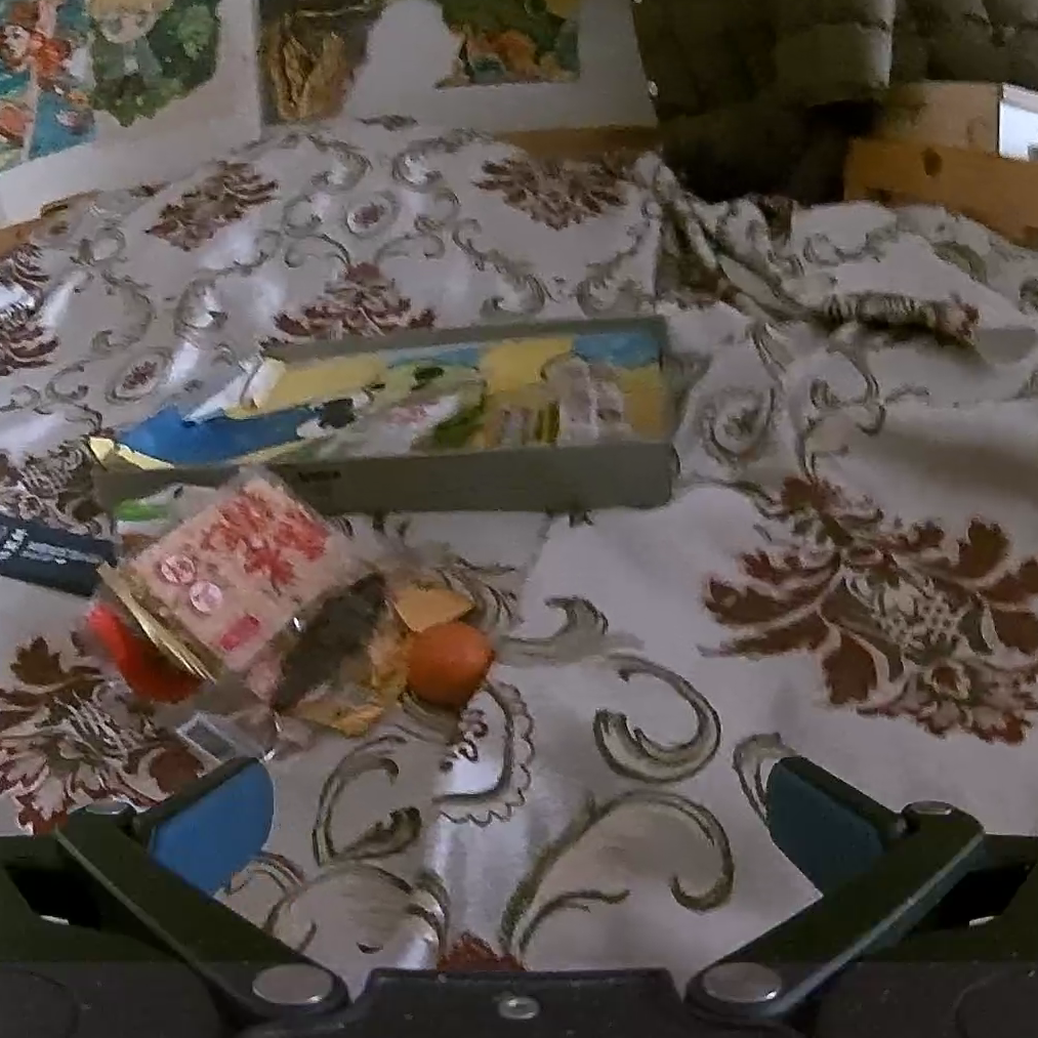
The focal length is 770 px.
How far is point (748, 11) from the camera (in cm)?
67.5
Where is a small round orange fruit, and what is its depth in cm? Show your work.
Location: (450, 660)
Opposite edges: (426, 702), (465, 624)
Apparent size = √((465 - 426)² + (702 - 624)²) = 87 px
True size ≈ 3.4 cm
Depth = focal length · true size / apparent size = 770 · 3.4 / 87 = 30.1 cm
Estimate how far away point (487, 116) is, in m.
1.094
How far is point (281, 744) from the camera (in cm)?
27.6
